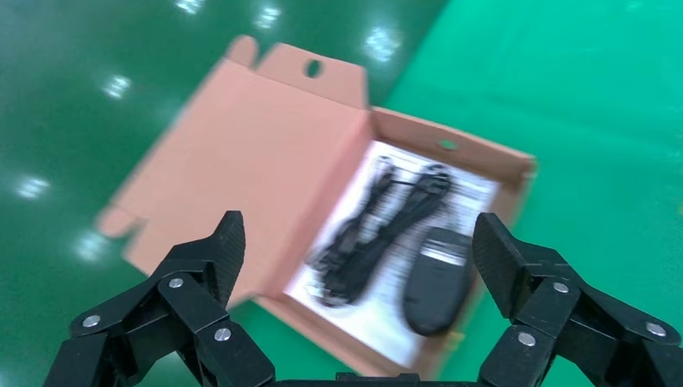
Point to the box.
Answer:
[455,149]

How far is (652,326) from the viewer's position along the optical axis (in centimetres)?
9.6

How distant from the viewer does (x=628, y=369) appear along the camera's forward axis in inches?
3.76

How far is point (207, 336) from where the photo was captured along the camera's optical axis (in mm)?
85

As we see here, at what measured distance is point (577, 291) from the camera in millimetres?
105

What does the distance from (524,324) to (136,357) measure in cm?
10.1

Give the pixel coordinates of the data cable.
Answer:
(387, 224)

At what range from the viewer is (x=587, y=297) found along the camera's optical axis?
0.349 ft

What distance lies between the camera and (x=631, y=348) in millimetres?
94

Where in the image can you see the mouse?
(438,279)

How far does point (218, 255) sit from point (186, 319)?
1.41 inches

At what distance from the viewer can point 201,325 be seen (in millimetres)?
88

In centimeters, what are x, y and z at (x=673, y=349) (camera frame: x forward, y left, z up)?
(8.8, -7.5, -3.5)

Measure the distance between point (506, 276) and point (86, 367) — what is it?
0.398ft

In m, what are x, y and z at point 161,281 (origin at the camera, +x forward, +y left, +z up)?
(0.104, 0.051, -0.025)

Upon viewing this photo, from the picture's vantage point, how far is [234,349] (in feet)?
0.267
